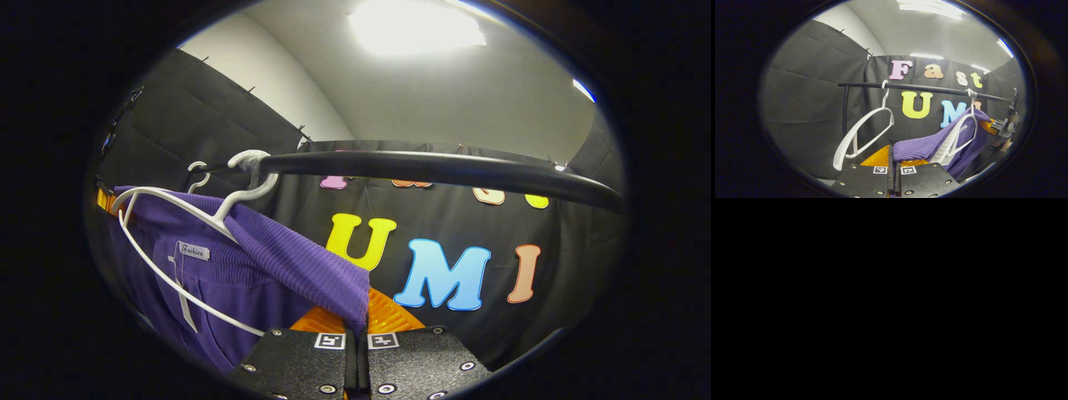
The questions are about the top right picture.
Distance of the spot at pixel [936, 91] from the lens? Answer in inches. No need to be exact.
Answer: 10 inches
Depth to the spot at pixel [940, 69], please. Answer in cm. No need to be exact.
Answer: 102 centimeters
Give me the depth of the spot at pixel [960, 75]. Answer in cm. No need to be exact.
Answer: 91 centimeters
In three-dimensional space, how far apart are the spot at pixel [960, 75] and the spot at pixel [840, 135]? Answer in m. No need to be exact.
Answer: 1.73 meters
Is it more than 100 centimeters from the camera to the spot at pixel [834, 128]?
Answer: nope
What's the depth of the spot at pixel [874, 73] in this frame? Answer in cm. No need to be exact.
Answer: 116 centimeters
